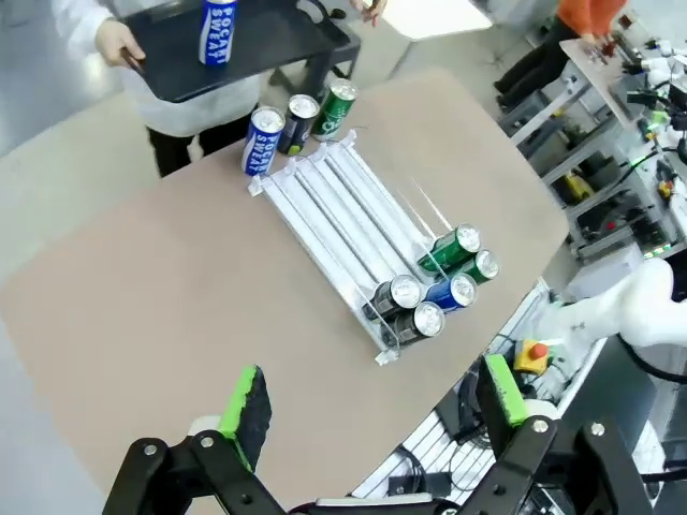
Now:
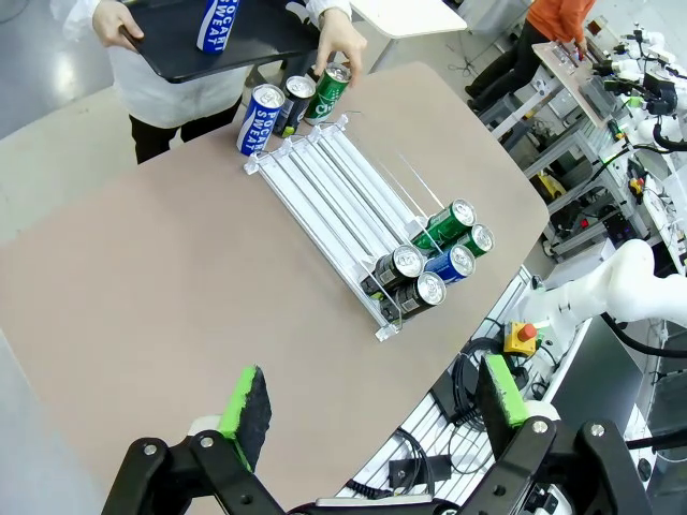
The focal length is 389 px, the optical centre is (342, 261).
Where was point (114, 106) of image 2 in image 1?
[133, 111]
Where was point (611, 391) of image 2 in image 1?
[624, 408]
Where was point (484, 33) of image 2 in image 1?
[514, 27]
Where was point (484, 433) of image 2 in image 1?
[488, 449]
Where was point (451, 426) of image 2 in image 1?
[454, 444]
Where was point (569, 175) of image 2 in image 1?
[598, 175]
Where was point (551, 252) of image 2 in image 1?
[577, 254]
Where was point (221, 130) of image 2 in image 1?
[228, 149]
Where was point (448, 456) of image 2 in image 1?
[448, 473]
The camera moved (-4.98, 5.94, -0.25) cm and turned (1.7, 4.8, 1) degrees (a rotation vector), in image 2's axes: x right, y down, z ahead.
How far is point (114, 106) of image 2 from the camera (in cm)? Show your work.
In image 1: (133, 111)
Lens distortion: too large to triangulate
Depth by eye ≈ 150.4 cm
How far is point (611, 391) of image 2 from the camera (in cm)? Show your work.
In image 1: (624, 408)
Lens distortion: too large to triangulate
Depth by eye ≈ 98.3 cm
